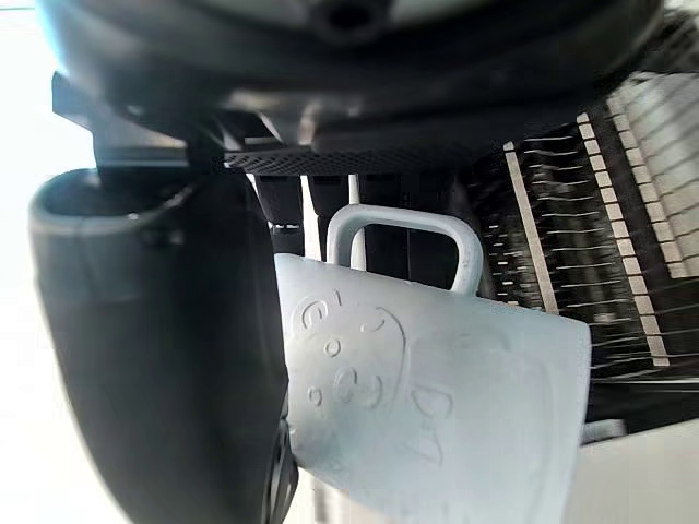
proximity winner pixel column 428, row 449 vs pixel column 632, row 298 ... pixel column 428, row 449
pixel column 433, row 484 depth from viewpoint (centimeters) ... 6.3
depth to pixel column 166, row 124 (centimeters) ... 4.5
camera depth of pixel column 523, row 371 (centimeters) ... 6.4
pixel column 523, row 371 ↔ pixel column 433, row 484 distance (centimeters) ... 2.8
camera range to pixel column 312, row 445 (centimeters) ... 7.5
